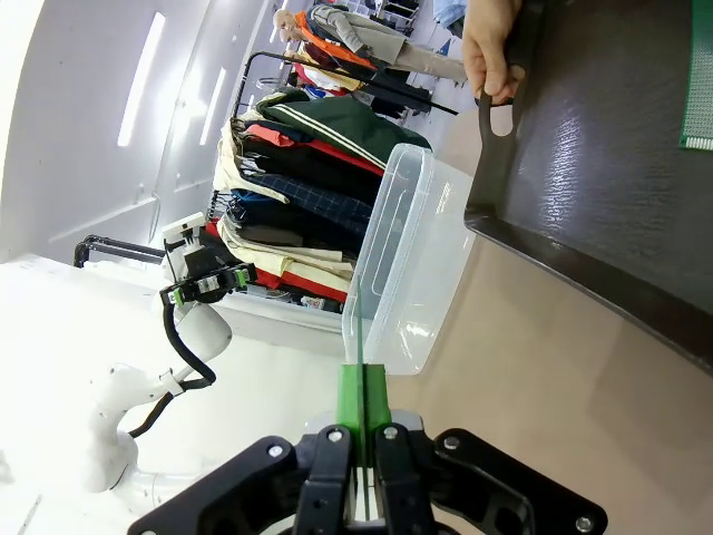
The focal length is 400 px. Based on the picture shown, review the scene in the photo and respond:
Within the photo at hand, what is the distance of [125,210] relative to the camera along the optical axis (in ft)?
10.104

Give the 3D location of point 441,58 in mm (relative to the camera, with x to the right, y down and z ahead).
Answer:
(640, -1652, 2701)

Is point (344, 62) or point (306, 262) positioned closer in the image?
point (306, 262)

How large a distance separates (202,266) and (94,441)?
456 millimetres

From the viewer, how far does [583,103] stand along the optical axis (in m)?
0.286

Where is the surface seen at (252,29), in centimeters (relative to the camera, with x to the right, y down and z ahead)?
(-159.4, -374.9, 517.2)

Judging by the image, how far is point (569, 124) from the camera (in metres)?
0.304

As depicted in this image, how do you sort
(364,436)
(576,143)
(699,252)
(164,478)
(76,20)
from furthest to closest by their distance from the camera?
(76,20)
(164,478)
(576,143)
(699,252)
(364,436)

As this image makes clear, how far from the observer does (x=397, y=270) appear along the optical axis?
483mm

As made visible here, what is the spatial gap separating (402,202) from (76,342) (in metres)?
1.867

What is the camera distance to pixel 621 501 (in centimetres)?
18.9

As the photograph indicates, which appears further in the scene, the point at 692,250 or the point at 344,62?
the point at 344,62

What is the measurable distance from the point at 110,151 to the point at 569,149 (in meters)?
3.113

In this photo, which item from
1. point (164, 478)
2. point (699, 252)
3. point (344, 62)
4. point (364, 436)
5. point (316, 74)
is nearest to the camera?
point (364, 436)

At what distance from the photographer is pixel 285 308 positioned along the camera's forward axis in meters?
2.172

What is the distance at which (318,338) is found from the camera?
192.6cm

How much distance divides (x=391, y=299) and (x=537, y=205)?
21.4cm

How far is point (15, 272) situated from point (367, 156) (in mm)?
1868

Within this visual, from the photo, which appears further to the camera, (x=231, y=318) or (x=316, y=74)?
(x=316, y=74)

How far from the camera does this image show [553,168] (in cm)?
32.8

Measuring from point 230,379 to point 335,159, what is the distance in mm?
1102

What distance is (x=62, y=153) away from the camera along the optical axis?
6.165 ft

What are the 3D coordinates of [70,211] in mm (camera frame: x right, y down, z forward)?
(-1911, -436, 2183)
